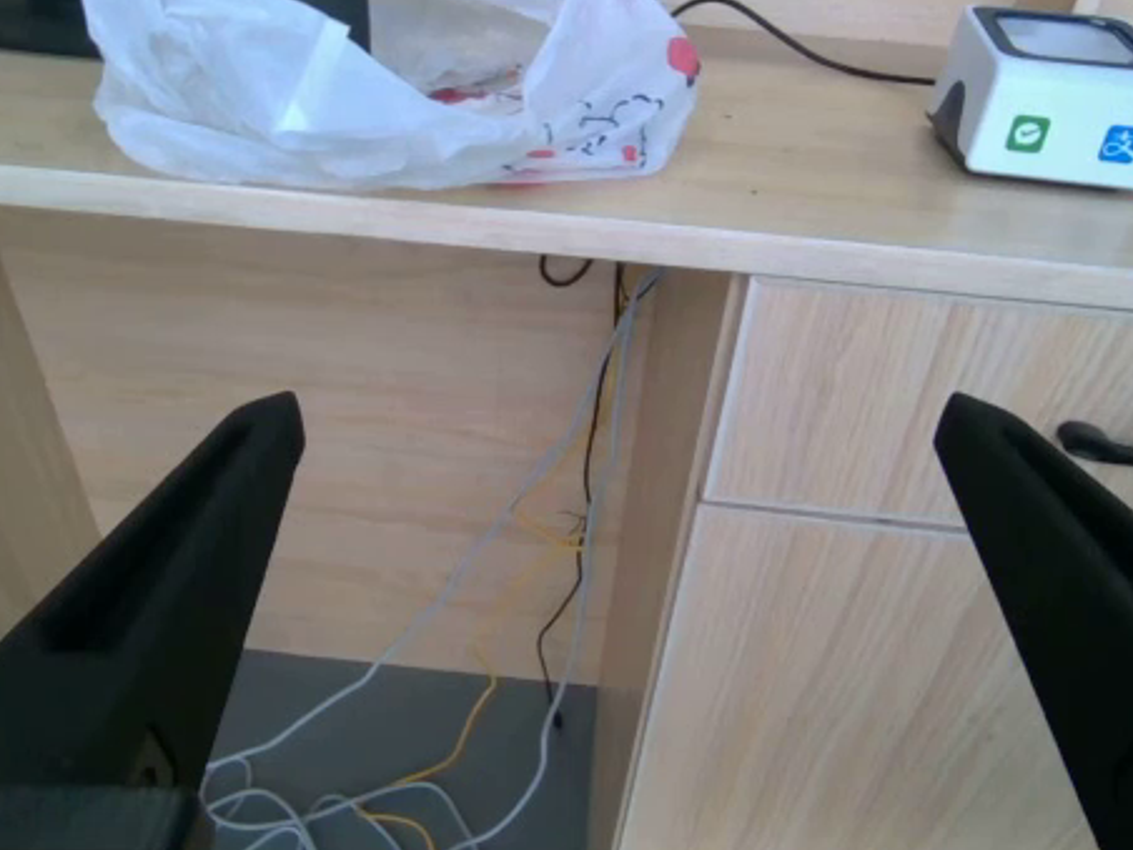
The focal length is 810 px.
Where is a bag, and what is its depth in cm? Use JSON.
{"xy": [392, 86], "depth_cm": 25.6}
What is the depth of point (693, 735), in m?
0.55
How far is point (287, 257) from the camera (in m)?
0.86
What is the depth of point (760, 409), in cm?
38.6
